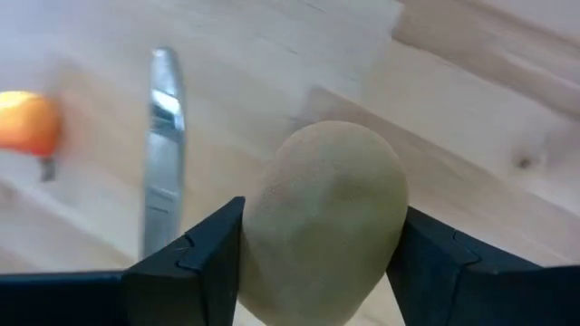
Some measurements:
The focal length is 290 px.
The image puts the spot at (120, 290) at a depth of 1.4 inches.
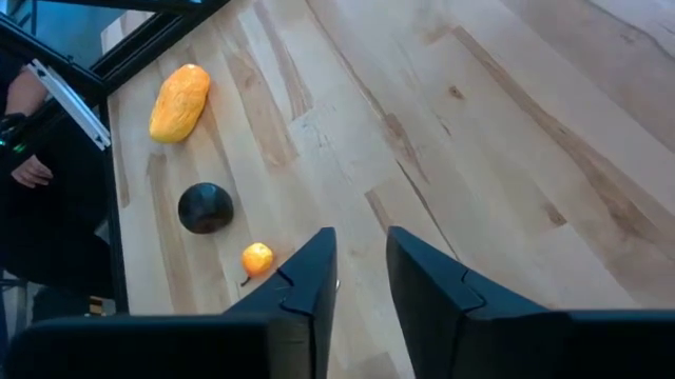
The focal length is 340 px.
The image puts the spot at (97, 288) at a depth of 52.2 inches.
